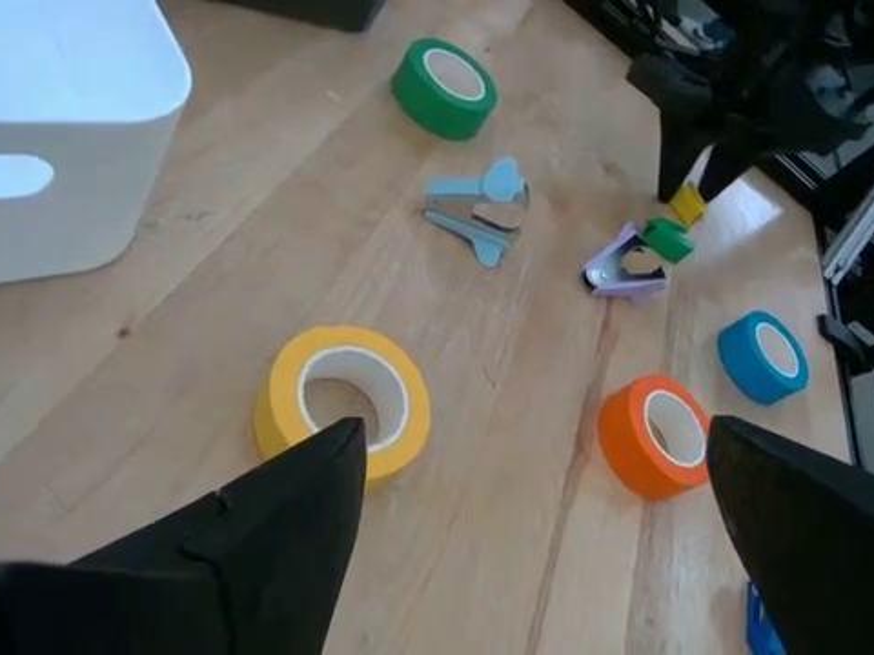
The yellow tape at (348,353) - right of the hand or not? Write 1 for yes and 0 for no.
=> 0
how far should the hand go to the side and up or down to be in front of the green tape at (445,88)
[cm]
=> left by 3.2 centimetres, then up by 7.4 centimetres
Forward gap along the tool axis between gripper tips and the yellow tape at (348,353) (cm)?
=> 11.2 centimetres
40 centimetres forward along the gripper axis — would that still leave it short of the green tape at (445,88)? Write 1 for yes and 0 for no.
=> 0
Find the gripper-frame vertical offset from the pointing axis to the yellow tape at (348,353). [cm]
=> down by 2.9 centimetres
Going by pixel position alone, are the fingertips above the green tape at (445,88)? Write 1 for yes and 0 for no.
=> 0
